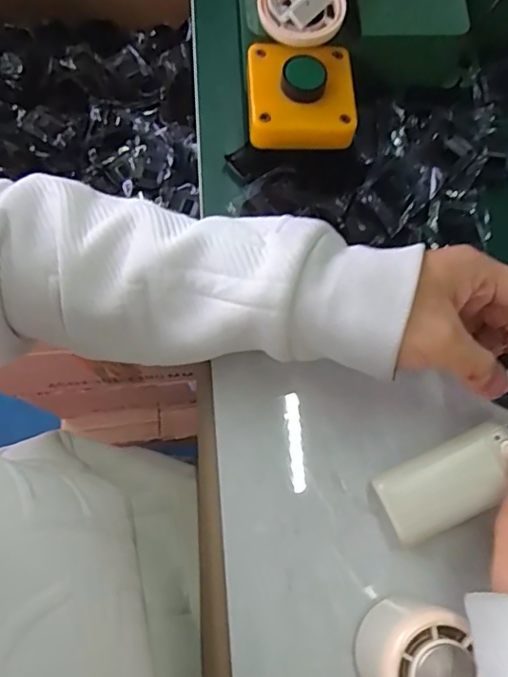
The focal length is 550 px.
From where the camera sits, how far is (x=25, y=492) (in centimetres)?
24.8

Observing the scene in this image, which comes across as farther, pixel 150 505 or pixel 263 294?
pixel 150 505

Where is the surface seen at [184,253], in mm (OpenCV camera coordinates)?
(-34, -43, 277)

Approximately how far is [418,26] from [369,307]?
0.231m

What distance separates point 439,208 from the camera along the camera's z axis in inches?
14.56

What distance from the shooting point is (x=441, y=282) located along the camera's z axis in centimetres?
25.8

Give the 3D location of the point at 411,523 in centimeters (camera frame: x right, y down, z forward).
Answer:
(8.7, 10.2, 29.6)

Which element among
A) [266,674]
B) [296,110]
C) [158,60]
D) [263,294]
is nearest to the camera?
[263,294]

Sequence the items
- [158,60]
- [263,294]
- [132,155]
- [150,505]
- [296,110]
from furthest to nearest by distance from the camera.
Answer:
[158,60]
[132,155]
[150,505]
[296,110]
[263,294]

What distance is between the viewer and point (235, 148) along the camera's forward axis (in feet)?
1.290

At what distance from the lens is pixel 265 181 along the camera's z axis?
0.376 m

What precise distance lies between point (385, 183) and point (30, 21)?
579 mm

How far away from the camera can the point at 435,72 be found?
0.386 metres

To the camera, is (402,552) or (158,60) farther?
(158,60)

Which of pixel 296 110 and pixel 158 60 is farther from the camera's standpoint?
pixel 158 60

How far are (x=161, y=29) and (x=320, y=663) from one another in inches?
28.42

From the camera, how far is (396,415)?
1.107 feet

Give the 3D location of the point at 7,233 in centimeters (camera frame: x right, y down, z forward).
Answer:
(-12.9, -5.6, 29.8)

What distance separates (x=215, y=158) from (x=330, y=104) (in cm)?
9.4

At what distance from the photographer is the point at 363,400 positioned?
33.8cm

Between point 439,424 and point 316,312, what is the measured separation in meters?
0.136

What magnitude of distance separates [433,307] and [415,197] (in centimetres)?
14.7

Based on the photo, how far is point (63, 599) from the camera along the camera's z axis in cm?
24.7
